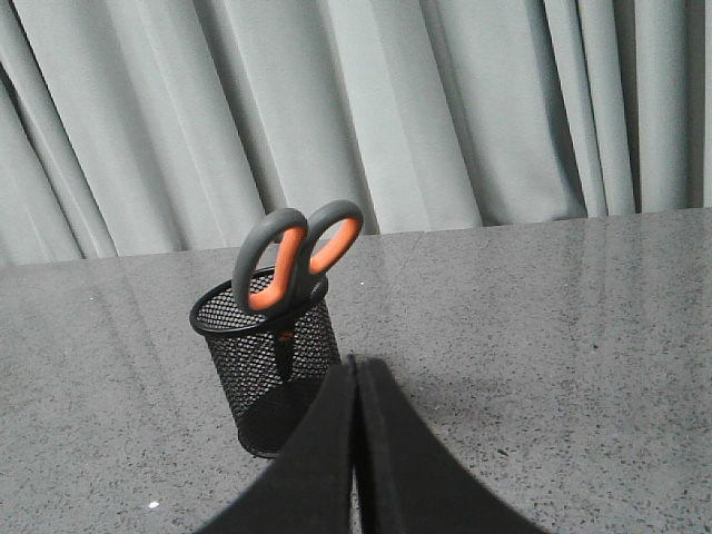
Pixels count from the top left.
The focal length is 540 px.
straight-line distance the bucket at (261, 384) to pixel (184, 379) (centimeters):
16.6
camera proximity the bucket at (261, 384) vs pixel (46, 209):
bucket at (261, 384)
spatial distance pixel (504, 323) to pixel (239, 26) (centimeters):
45.3
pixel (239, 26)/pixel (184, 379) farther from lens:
pixel (239, 26)
